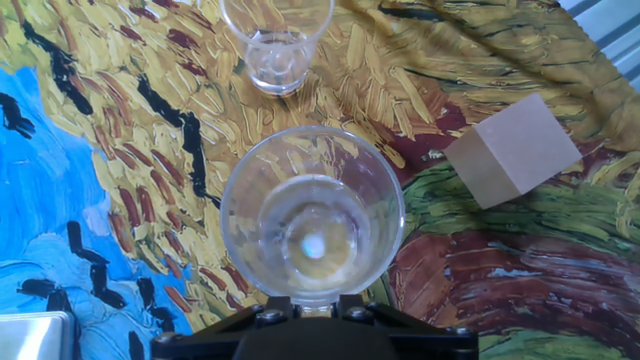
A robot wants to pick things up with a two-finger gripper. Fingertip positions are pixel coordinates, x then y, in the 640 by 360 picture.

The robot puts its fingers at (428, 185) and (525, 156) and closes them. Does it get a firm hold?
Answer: No

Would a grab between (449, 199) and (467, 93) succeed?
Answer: No

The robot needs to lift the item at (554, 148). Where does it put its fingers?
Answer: [[474, 113], [541, 197]]

